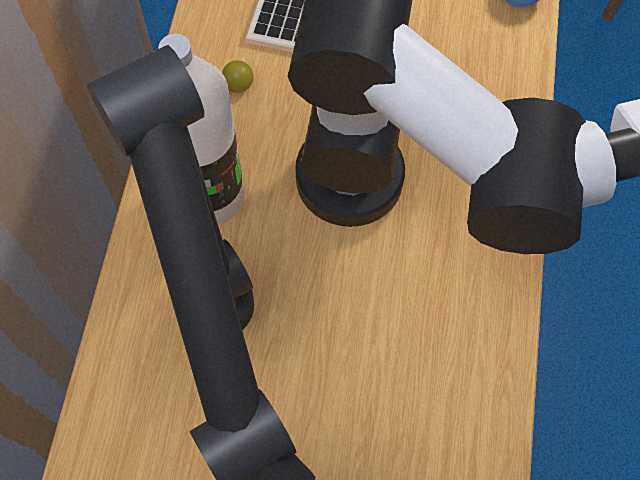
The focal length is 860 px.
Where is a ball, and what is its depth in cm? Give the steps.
Position in the image: (238, 76)
Edges: (233, 61), (244, 90)
Span in pixels = √((244 - 233)² + (90 - 61)²) = 31 px
Real span ≈ 4.0 cm
Depth = focal length · real span / span in pixels = 860 · 4.0 / 31 = 111.0 cm
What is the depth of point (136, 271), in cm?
105.0
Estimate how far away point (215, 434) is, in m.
0.708
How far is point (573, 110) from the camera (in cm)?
80.5
